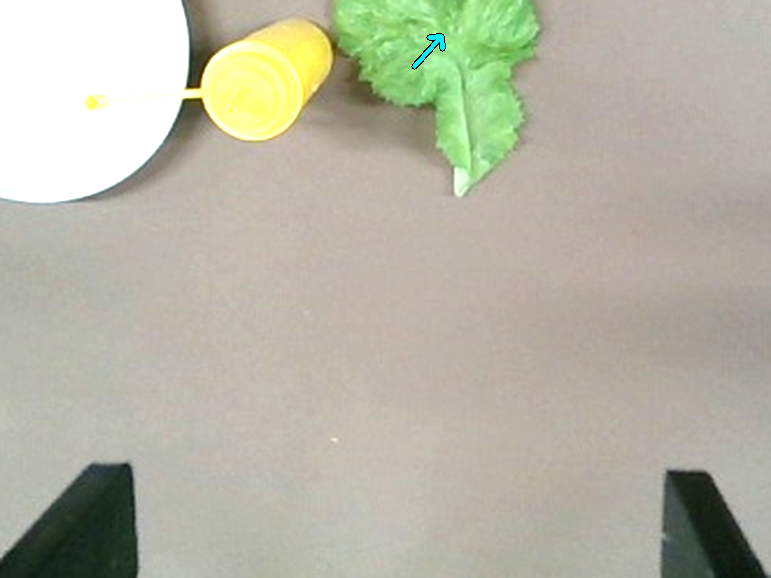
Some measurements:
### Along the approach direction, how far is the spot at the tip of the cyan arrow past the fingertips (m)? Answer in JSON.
{"estimate_m": 0.402}

